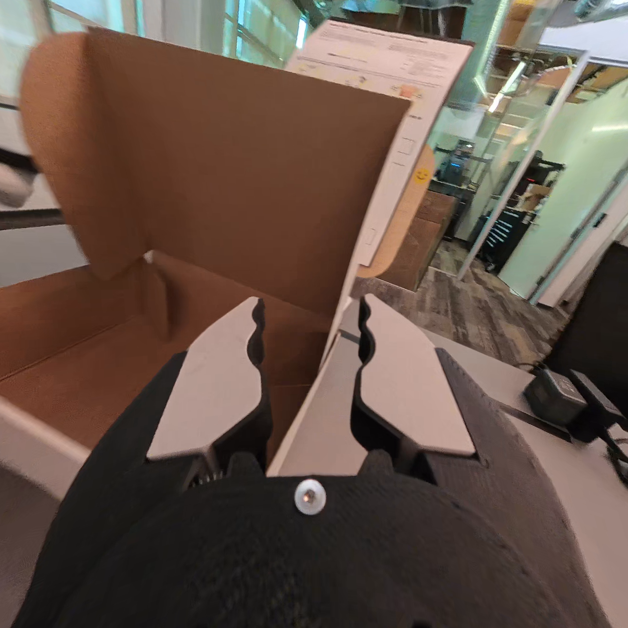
[INFO] estimated depth of pixel 316,70: 45.7 cm.
[INFO] less depth (pixel 294,317 vs pixel 426,320): Pixel 294,317.
[INFO] camera-to-pixel 72,197 distance: 26.4 cm.
